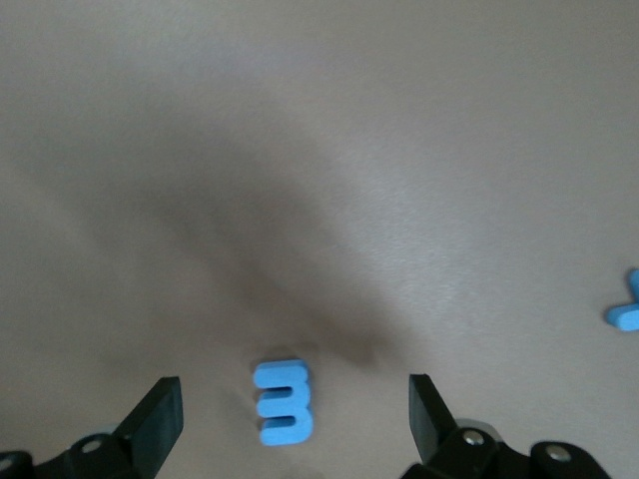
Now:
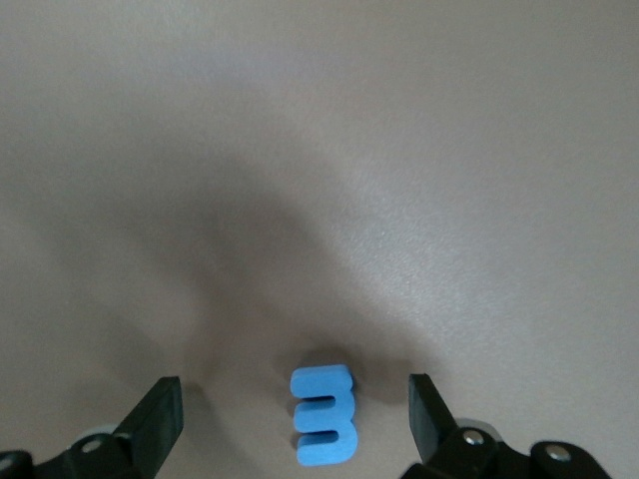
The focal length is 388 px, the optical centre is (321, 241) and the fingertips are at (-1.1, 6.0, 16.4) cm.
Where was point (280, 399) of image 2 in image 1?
[246, 387]
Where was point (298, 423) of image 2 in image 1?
[261, 410]
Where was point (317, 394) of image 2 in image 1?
[276, 385]
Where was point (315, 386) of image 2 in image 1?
[275, 378]
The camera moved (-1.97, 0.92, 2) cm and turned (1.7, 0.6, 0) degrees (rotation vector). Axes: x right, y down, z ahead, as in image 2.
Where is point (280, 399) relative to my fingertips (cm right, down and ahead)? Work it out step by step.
In image 1: (246, 387)
Lens distortion: small
Without the rotation = (246, 387) rotated by (-1.7, -0.6, 0) degrees = (241, 401)
Parallax in x = 241 - 280 = -39 px
Pixels from centre = 241 - 321 = -80 px
Depth = (focal length * move right - pixels from centre * move ahead) / parallax = (388 * (-1.97) - (-80) * 2) / (-39) = (-764.36 - (-160)) / (-39) = -604.36 / (-39) = 15.5 cm
Right of the camera = (x - centre x) * depth / focal length = (280 - 321) * 15.5 / 388 = -1.6 cm
Down from the camera = (y - centre y) * depth / focal length = (399 - 241) * 15.5 / 388 = 6.3 cm
Offset = (right, down, depth) - fingertips = (-1.6, 6.3, 15.5) - (-1.1, 6.0, 16.4) = (-0.5, 0.3, -0.9) cm
Between the fingers? yes
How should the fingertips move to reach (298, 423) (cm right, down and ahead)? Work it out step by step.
In image 1: (261, 410)
Lens distortion: small
Without the rotation = (261, 410) rotated by (-1.7, -0.6, 0) degrees = (256, 424)
Parallax in x = 256 - 298 = -42 px
Pixels from centre = 256 - 321 = -65 px
Depth = (focal length * move right - pixels from centre * move ahead) / parallax = (388 * (-1.97) - (-65) * 2) / (-42) = (-764.36 - (-130)) / (-42) = -634.36 / (-42) = 15.1 cm
Right of the camera = (x - centre x) * depth / focal length = (298 - 321) * 15.1 / 388 = -0.9 cm
Down from the camera = (y - centre y) * depth / focal length = (423 - 241) * 15.1 / 388 = 7.1 cm
Offset = (right, down, depth) - fingertips = (-0.9, 7.1, 15.1) - (-1.1, 6.0, 16.4) = (0.2, 1.1, -1.3) cm
Between the fingers? maybe
